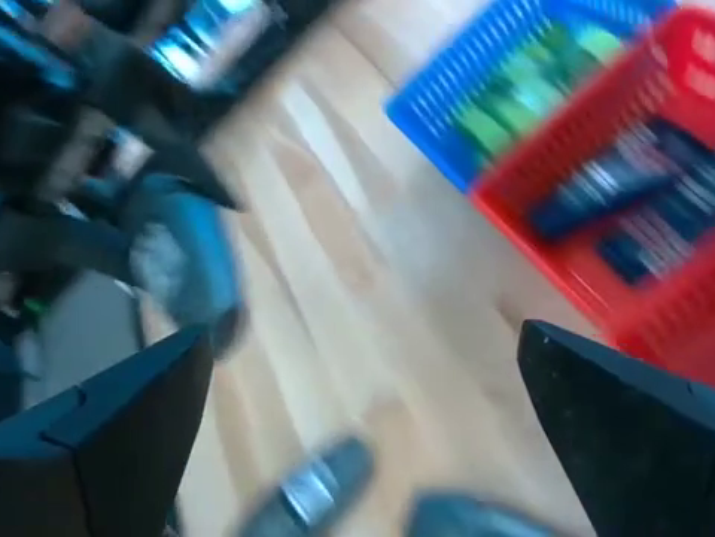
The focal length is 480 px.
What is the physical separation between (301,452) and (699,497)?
0.328 meters

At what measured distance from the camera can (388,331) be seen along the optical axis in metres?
0.366

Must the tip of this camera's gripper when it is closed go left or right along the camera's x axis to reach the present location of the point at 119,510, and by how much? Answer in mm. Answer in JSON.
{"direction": "left", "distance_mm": 38}

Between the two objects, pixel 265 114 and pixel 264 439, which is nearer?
pixel 264 439

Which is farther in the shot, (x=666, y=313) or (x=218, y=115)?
(x=218, y=115)

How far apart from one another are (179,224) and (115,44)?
86 millimetres

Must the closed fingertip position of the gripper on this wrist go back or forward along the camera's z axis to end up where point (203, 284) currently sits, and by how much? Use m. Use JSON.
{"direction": "forward", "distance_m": 0.056}

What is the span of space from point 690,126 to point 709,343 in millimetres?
130

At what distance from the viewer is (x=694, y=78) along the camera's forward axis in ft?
0.956

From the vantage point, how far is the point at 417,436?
323 mm

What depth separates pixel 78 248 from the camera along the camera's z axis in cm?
21.1

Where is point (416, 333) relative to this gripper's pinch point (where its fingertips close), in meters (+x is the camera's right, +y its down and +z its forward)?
(0.037, 0.028, 0.242)

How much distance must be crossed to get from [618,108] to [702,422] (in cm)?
28.0

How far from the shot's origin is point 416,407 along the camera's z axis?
1.086 feet

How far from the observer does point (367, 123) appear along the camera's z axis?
461mm

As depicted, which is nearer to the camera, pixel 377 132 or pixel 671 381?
pixel 671 381

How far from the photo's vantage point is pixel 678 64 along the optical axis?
0.290 m

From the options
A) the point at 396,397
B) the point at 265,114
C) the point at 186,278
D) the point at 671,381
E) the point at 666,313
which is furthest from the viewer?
the point at 265,114

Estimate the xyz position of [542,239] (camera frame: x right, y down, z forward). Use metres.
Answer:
(0.112, -0.018, 0.302)

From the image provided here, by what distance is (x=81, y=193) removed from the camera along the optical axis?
0.764ft

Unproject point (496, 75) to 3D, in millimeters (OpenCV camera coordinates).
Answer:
(102, -142, 363)

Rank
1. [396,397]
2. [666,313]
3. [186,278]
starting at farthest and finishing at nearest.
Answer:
1. [396,397]
2. [666,313]
3. [186,278]

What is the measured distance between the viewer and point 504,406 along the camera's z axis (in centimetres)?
30.1

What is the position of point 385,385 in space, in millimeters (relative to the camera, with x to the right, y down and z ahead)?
(19, 84, 350)

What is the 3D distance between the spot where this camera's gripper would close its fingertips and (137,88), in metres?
0.161

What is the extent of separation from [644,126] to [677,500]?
0.289 meters

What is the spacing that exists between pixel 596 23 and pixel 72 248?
34.8 centimetres
